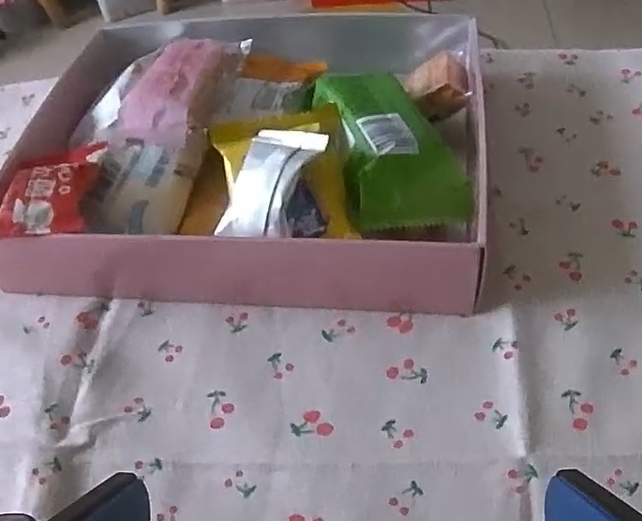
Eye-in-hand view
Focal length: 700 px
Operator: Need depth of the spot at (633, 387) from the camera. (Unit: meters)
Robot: Approx. 0.267 m
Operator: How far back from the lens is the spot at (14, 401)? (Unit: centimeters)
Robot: Approx. 29.8 cm
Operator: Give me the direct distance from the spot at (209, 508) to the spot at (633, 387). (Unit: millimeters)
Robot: Approx. 179 mm
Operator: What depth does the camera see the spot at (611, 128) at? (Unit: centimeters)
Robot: Approx. 38.1 cm
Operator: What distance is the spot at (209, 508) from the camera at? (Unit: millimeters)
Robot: Approx. 257 mm
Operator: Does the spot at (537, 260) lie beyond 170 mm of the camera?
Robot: Yes
